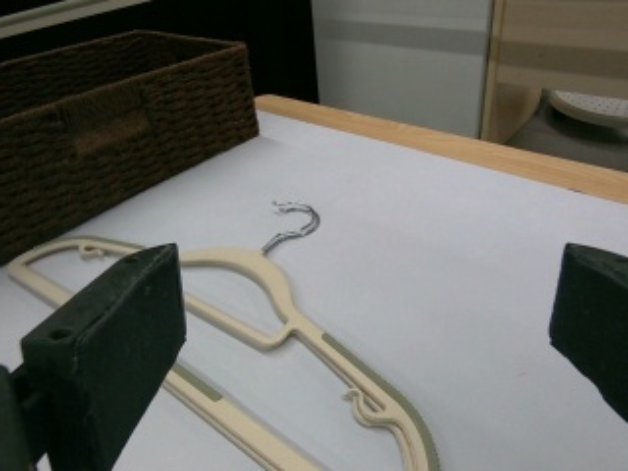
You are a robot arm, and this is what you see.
the spot at (40, 148) camera distance	0.403 m
sensor-to-spot at (342, 20) distance	1.596 m
estimated depth of the spot at (585, 53)	1.204 m
the spot at (169, 165) vs the spot at (468, 175) farther	the spot at (169, 165)
the spot at (526, 205)/the spot at (103, 411) farther from lens	the spot at (526, 205)
